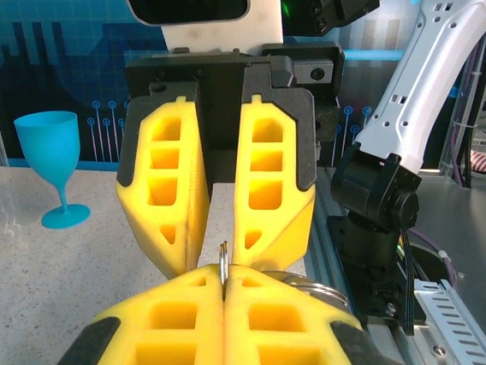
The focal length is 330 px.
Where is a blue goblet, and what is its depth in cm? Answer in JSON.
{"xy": [47, 133], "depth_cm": 44.8}
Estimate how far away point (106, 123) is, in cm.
74.9
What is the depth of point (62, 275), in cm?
41.7
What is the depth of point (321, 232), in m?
0.50
